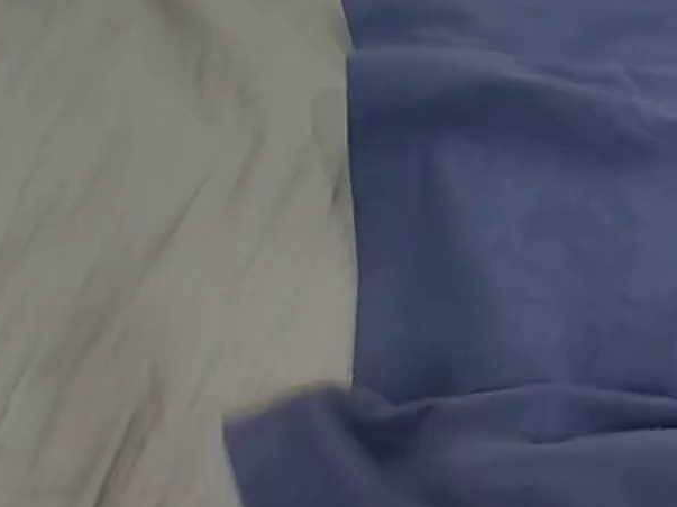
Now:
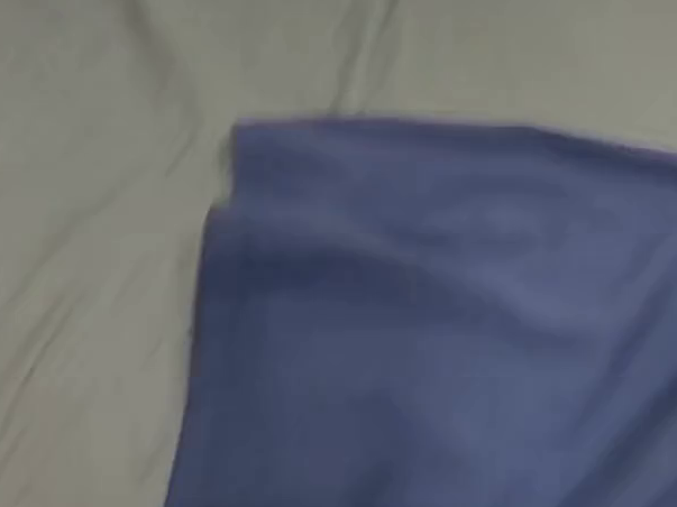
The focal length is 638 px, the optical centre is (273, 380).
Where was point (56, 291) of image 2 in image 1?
[109, 386]
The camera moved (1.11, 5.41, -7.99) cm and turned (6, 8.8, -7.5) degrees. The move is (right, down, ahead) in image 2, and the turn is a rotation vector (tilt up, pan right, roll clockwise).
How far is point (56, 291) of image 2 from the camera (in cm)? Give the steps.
In image 1: (109, 386)
Lens distortion: too large to triangulate
Depth by eye ≈ 27.5 cm
